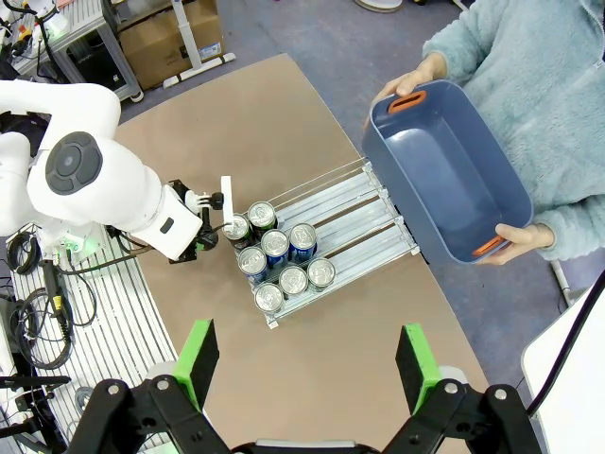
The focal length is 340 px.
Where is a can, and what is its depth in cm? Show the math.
Position in the image: (252, 259)
Endpoints: (242, 271), (266, 259)
Size in pixels = sqrt((266 - 242)^2 + (271 - 259)^2) = 27 px
True size ≈ 4.8 cm
Depth = focal length * true size / size in pixels = 340 * 4.8 / 27 = 60.4 cm
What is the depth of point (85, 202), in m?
0.288
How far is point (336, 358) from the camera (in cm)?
69.6
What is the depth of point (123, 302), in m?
0.841
